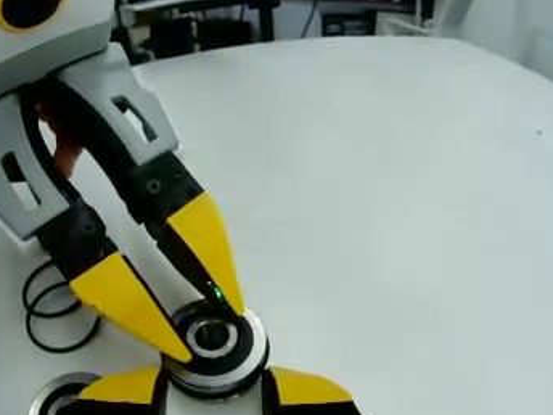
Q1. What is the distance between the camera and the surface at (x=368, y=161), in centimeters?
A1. I'd estimate 24.9 centimeters.

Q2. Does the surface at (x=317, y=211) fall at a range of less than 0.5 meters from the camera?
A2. Yes

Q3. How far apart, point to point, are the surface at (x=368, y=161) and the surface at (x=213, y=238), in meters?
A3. That's roughly 0.163 meters.

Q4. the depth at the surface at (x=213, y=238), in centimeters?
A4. Estimated at 12.5 centimeters.

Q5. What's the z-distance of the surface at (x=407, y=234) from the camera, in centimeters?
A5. Depth: 19.2 centimeters.

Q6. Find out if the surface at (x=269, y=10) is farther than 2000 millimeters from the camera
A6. No

